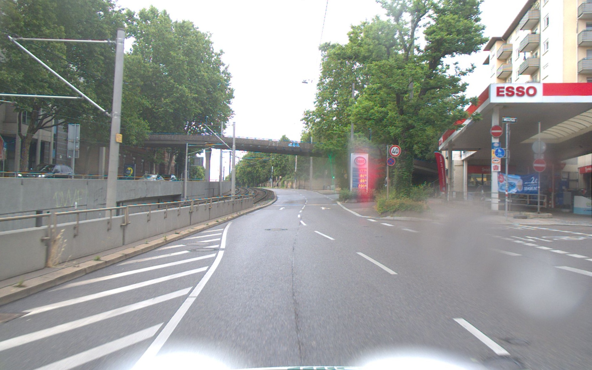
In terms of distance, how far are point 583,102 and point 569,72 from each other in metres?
31.5

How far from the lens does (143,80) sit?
66453mm

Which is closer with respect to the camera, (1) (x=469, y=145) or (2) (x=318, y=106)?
(1) (x=469, y=145)

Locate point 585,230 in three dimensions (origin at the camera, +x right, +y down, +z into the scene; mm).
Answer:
(9320, 1504, 16269)

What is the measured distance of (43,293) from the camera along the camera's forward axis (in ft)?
24.0

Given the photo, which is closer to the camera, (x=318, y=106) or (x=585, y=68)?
(x=585, y=68)

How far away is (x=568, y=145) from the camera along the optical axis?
41239mm

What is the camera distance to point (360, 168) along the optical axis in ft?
167

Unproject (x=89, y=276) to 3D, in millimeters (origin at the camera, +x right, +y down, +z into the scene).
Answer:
(-3674, 1561, 8655)

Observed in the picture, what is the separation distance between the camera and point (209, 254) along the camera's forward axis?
11.6 metres

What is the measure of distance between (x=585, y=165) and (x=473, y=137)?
61.8ft

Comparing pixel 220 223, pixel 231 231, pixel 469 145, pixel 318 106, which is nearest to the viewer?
pixel 231 231

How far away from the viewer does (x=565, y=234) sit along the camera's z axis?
14877mm

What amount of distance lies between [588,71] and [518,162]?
1123cm

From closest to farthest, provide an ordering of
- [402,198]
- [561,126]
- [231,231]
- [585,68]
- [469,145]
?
[231,231], [402,198], [561,126], [469,145], [585,68]

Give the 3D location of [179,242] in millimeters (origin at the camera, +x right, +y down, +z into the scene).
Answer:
(-3409, 1630, 14040)

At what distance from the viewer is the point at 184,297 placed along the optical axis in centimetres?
680

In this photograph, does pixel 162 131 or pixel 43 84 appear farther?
pixel 162 131

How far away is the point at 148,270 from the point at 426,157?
57.7 m

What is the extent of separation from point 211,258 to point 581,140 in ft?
122

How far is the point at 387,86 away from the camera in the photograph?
23535 millimetres

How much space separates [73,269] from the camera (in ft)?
27.8

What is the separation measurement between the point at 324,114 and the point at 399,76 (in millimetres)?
38382
